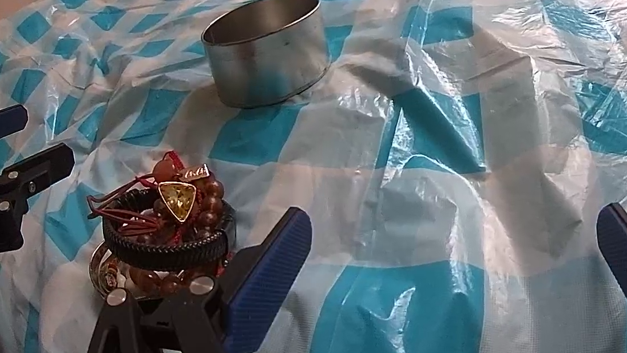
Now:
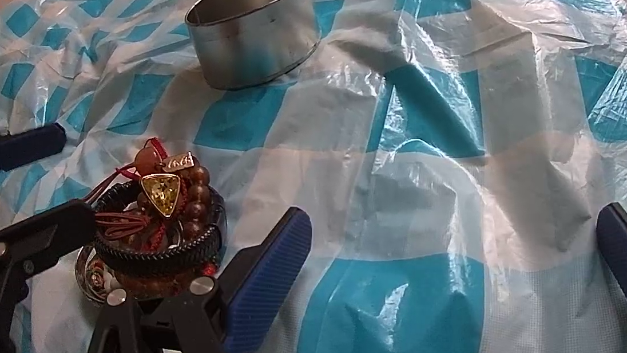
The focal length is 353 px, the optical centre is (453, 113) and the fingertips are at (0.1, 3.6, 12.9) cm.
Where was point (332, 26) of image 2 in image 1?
[341, 50]
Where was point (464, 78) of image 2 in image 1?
[466, 101]
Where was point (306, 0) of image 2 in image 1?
[318, 26]
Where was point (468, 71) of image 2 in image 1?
[470, 95]
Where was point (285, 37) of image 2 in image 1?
[297, 60]
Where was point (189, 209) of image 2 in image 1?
[202, 217]
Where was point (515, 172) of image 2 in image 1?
[513, 186]
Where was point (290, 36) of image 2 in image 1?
[303, 60]
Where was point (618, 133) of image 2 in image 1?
[611, 146]
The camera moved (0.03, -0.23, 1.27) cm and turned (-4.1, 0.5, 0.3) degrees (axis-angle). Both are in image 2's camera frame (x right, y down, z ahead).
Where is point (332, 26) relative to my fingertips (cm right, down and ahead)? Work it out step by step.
Same point in image 1: (341, 50)
Lens distortion: small
With the camera's turn undone = (341, 50) rotated by (4.1, -0.5, -0.3) degrees = (335, 24)
Parallax in x = 335 - 332 = 3 px, too small to triangulate
Depth ≈ 24.1 cm
Right of the camera ≈ -8.8 cm
Down from the camera ≈ -6.3 cm
From the fingertips = (right, down, depth) - fingertips = (-8.8, -6.3, 24.1) - (0.1, 3.6, 12.9) = (-8.9, -9.9, 11.2) cm
Would closing now pinch that exact spot? no
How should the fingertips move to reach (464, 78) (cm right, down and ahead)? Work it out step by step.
Same point in image 1: (466, 101)
Lens distortion: small
With the camera's turn undone = (466, 101) rotated by (4.1, -0.5, -0.3) degrees = (463, 76)
Parallax in y = 76 - 78 = -2 px, too small to triangulate
Depth ≈ 18.4 cm
Right of the camera = (x - centre x) · depth / focal length = (464 - 453) · 18.4 / 353 = 0.6 cm
Down from the camera = (y - centre y) · depth / focal length = (78 - 113) · 18.4 / 353 = -1.8 cm
From the fingertips = (right, down, depth) - fingertips = (0.6, -1.8, 18.4) - (0.1, 3.6, 12.9) = (0.5, -5.4, 5.5) cm
Would closing now pinch that exact spot? no
